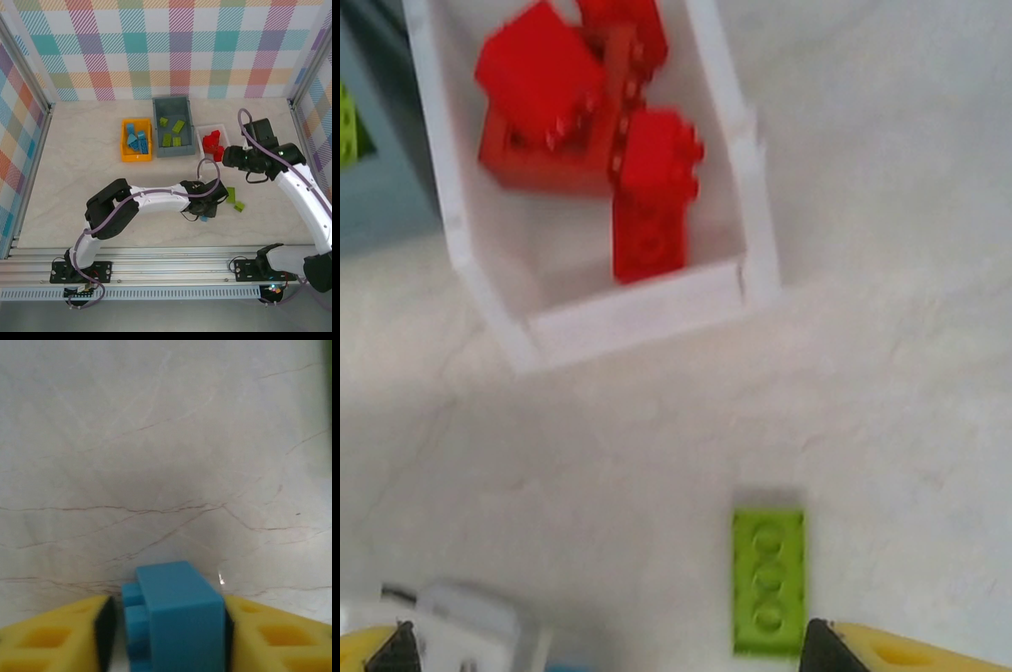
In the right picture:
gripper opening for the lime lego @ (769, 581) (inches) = 1.2
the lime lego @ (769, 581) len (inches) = 2.5
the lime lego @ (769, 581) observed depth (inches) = 11.2
